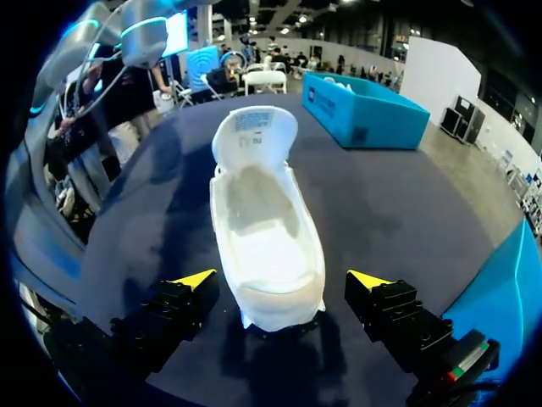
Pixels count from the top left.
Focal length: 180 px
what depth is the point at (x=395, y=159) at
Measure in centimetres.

38.8cm.

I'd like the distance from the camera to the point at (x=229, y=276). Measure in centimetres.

11.8cm.

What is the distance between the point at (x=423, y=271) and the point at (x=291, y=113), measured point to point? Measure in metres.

0.587m.

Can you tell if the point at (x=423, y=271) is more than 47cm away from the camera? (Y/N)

N.

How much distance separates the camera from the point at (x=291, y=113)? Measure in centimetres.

55.6cm.

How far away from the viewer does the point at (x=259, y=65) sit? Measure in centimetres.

226.2cm.

